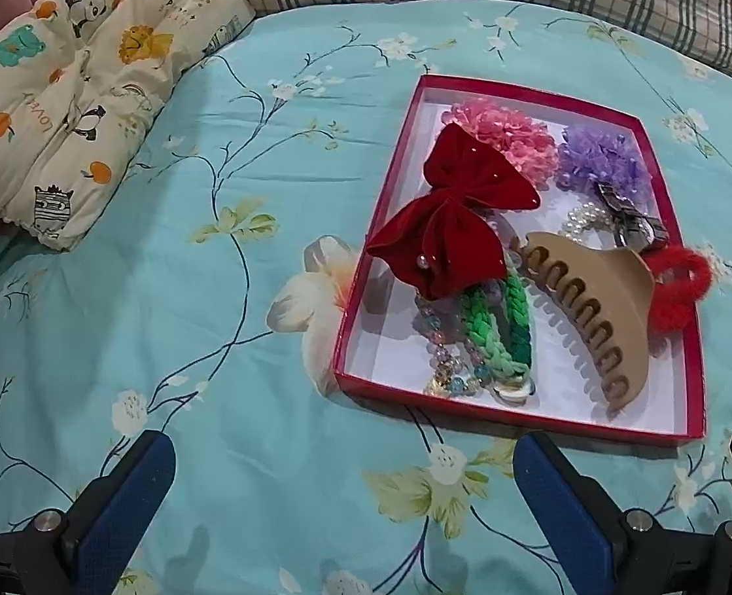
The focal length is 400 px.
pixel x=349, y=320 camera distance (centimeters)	21.5
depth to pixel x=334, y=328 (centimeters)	23.2
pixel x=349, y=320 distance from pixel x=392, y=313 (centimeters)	3.3
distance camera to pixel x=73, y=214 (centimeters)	31.3
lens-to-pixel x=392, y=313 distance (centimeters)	23.8
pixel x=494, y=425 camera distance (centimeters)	19.3
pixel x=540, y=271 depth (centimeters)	22.5
